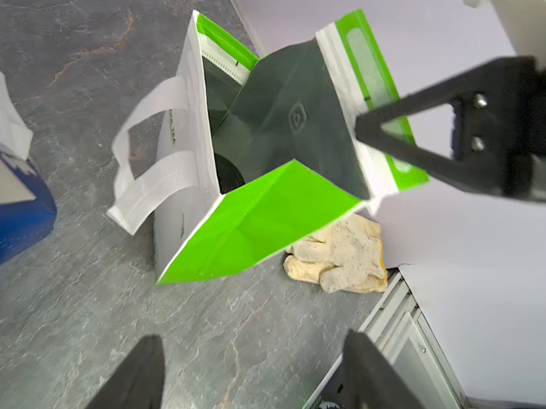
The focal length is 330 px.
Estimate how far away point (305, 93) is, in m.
0.234
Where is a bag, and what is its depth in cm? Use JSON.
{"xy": [245, 189], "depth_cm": 19.2}
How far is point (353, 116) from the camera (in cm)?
20.2
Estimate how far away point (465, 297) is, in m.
0.597
